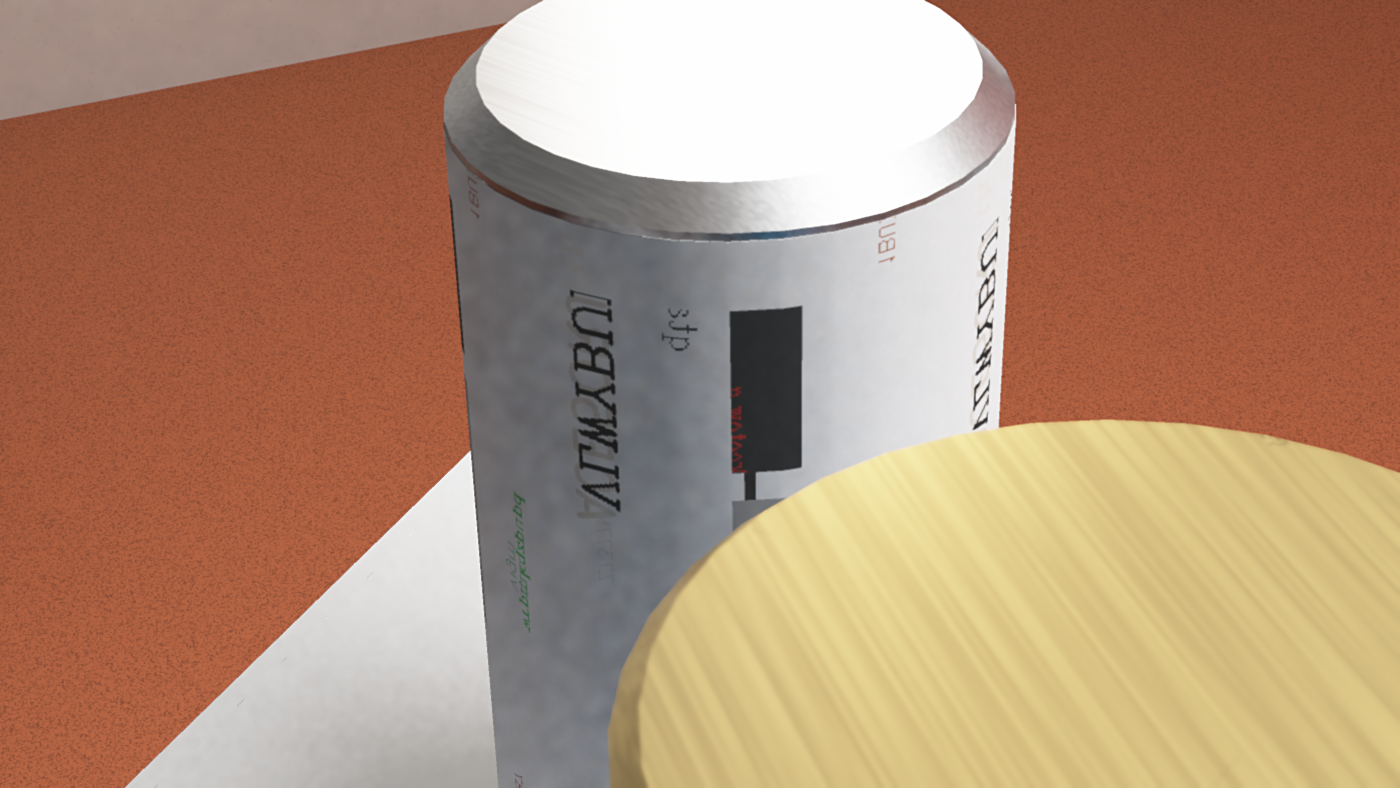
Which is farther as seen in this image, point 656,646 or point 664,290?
point 664,290

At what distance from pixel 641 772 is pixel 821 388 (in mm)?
124

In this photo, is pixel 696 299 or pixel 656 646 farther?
pixel 696 299

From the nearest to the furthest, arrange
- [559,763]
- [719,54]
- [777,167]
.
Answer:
[777,167]
[719,54]
[559,763]

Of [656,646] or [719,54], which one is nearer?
[656,646]

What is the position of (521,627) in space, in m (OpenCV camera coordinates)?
(-0.022, 0.029, 0.302)

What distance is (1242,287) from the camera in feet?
9.80

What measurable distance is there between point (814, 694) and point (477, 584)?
9.91 inches

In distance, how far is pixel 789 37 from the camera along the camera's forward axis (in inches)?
11.36

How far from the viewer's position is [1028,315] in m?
2.94

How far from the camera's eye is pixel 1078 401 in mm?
2781

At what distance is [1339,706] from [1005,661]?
0.82 inches

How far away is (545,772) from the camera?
0.31m

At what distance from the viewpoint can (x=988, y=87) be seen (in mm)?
278

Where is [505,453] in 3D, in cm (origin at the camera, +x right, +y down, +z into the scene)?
(-2.3, 0.7, 28.9)

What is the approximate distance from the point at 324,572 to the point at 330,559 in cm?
2.3

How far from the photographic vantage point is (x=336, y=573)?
99.79 inches

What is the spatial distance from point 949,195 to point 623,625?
65 mm

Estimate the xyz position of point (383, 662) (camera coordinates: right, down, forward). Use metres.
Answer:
(-0.050, 0.042, 0.386)

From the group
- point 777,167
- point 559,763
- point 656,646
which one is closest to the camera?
point 656,646

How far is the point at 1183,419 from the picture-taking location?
9.010ft

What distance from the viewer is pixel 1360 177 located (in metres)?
3.22
